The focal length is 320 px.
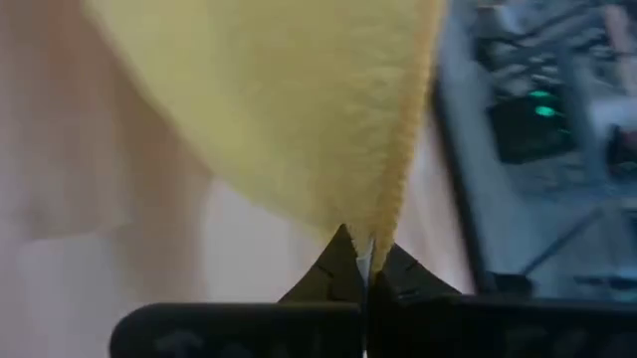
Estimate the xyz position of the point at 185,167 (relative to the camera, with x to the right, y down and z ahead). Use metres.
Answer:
(-0.090, -0.008, 0.214)

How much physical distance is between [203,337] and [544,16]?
362.9 centimetres

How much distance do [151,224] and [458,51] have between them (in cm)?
271.3

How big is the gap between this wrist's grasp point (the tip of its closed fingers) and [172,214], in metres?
0.141

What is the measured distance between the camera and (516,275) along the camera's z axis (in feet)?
1.443

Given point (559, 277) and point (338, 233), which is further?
point (559, 277)

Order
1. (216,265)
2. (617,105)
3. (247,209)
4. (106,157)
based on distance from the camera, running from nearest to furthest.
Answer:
(106,157)
(216,265)
(247,209)
(617,105)

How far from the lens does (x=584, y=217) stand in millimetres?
3402

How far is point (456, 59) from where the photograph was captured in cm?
238.6

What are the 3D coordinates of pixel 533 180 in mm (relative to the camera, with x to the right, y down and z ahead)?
(1750, 1, 2624)

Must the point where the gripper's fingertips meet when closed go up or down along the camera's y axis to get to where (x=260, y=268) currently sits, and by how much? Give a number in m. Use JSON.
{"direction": "down", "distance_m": 0.045}

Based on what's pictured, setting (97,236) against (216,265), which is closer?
(97,236)

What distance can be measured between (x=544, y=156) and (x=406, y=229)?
249.8 centimetres

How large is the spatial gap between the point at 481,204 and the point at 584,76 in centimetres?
126.1

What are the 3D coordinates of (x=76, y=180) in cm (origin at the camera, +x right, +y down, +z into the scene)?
(-13.5, 0.0, 17.6)

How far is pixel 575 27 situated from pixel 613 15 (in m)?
0.263

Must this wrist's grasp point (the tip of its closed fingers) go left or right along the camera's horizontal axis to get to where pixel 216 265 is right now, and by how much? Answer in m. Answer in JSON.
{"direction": "left", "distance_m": 0.080}

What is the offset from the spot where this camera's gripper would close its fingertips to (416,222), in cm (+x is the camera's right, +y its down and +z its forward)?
(9.5, 2.8, 24.7)

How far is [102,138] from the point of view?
18.7 centimetres

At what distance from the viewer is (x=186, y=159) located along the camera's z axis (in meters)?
0.215

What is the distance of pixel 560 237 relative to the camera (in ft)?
9.707

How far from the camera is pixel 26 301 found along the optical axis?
15.5 cm

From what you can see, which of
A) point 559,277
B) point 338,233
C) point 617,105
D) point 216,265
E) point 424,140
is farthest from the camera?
point 559,277

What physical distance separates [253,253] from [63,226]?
112 mm

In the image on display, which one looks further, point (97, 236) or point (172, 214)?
point (172, 214)

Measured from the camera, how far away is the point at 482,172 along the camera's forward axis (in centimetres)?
228.2

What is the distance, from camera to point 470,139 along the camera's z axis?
89.20 inches
